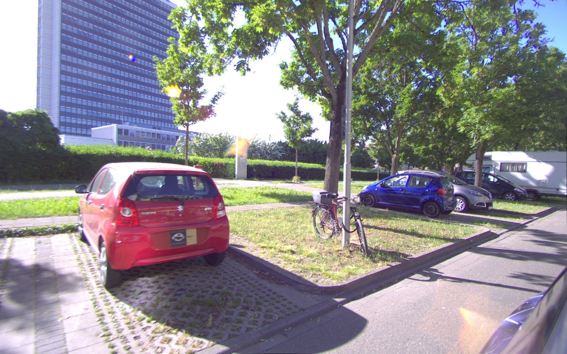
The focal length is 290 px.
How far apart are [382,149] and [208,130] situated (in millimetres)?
23969

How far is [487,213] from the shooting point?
35.9 feet

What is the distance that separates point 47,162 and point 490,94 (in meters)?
20.0

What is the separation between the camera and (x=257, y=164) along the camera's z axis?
24.6 metres

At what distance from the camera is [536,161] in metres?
17.7

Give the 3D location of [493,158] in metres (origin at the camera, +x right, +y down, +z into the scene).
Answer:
(14.06, -0.94, 19.33)

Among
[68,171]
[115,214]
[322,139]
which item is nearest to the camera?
[115,214]

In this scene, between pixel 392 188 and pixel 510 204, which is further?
pixel 510 204

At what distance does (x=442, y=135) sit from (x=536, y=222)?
88.2ft

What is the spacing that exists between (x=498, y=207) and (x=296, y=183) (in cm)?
1093

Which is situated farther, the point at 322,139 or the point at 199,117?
the point at 322,139

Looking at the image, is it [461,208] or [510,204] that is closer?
[461,208]

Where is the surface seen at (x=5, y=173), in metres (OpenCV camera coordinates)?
(-11.89, 0.00, 12.69)

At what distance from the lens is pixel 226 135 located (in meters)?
44.8

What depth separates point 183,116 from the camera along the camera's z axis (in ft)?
49.9

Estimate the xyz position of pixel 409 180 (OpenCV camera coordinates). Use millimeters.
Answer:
(4677, 246, 10601)

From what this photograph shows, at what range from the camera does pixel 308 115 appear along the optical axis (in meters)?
21.7

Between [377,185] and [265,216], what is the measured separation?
5486mm

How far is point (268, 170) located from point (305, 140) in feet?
16.7

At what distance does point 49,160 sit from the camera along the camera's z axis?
44.0 ft

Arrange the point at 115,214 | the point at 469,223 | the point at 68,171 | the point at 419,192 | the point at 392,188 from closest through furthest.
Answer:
the point at 115,214, the point at 469,223, the point at 419,192, the point at 392,188, the point at 68,171

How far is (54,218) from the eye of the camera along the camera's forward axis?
20.6ft

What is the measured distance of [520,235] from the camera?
7.58m
